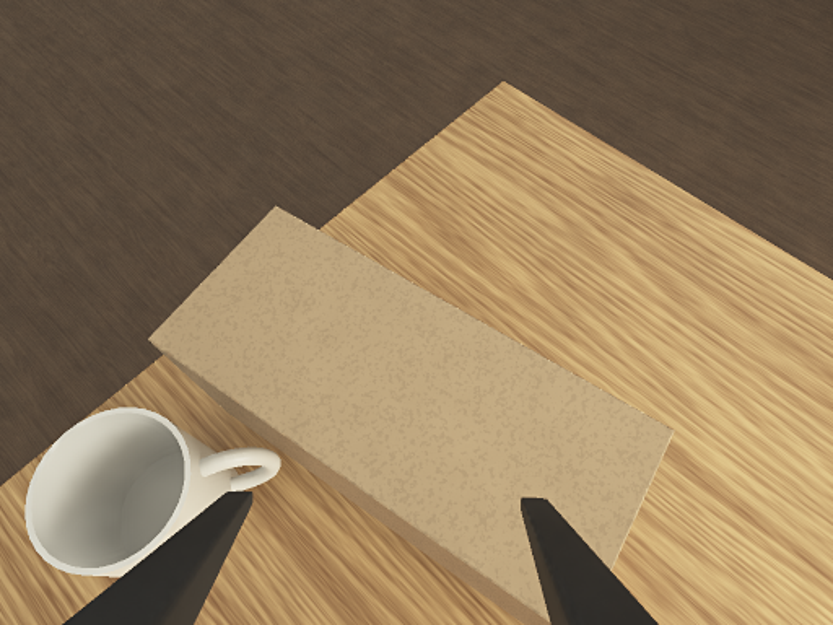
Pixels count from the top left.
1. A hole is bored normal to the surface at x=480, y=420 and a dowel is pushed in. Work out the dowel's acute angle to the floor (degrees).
90 degrees
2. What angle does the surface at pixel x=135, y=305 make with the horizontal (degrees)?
0 degrees
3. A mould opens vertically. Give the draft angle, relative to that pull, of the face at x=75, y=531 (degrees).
0 degrees
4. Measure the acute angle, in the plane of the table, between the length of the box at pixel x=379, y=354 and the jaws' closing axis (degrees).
32 degrees
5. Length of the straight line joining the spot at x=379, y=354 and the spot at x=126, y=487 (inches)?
9 inches
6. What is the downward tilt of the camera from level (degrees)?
63 degrees
